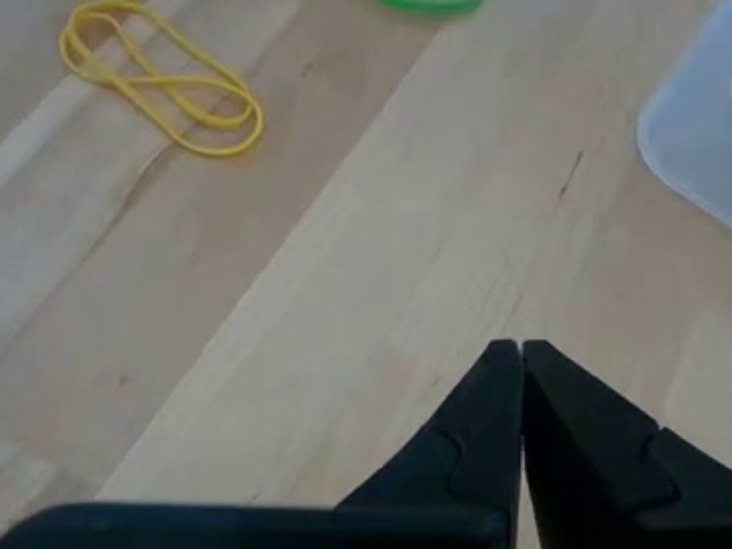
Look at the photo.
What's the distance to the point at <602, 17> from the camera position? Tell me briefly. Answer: In this image, the depth of the point at <602, 17> is roughly 0.271 meters.
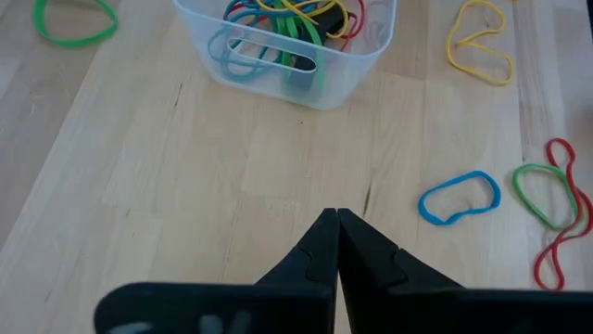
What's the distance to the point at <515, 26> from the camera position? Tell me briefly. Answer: In this image, the depth of the point at <515, 26> is roughly 0.313 meters.
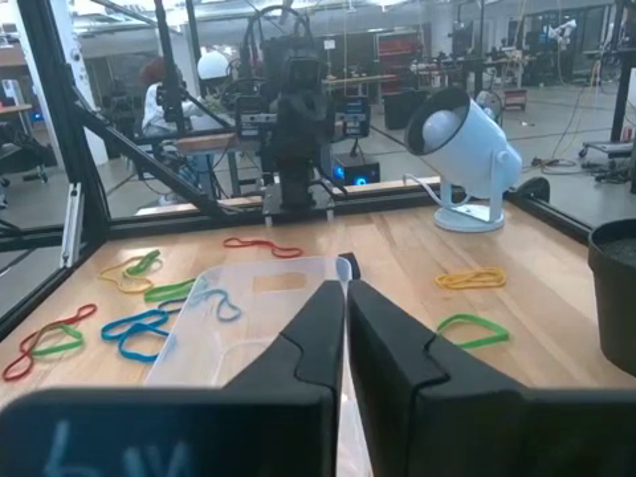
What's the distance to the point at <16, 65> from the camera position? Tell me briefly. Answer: In this image, the depth of the point at <16, 65> is roughly 4.039 meters.
